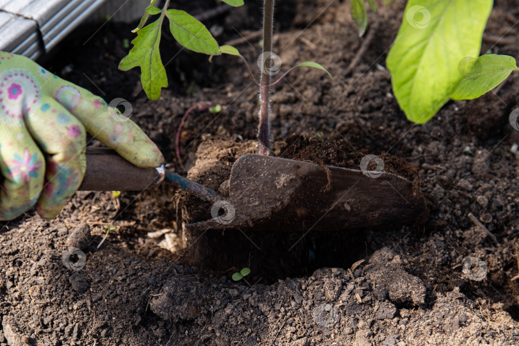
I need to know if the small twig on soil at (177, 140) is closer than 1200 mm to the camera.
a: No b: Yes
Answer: b
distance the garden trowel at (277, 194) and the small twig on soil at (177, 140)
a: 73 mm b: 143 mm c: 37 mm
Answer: b
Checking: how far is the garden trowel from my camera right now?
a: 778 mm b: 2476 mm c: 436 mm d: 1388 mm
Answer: c
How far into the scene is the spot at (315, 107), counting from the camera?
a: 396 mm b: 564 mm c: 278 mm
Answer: b
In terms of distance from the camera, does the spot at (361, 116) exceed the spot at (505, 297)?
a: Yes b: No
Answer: a
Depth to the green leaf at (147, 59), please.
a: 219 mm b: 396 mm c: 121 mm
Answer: b
